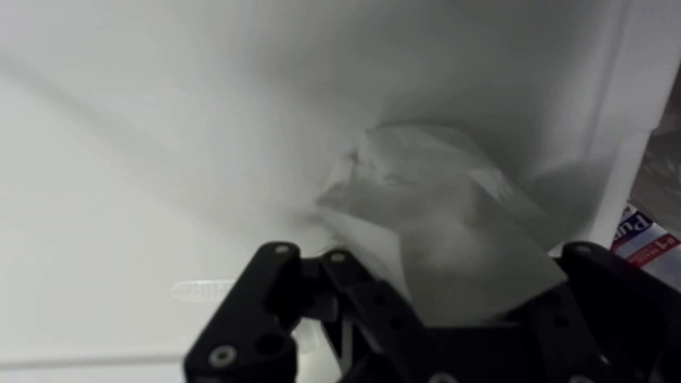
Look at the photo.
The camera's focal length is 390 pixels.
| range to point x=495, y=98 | 14.2 centimetres |
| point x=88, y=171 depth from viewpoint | 14.7 centimetres |
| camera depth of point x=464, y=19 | 12.9 centimetres |
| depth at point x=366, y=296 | 9.8 centimetres |
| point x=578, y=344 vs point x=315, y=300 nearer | point x=578, y=344 |
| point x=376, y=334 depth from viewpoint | 8.4 centimetres |
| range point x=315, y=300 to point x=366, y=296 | 3.3 centimetres |
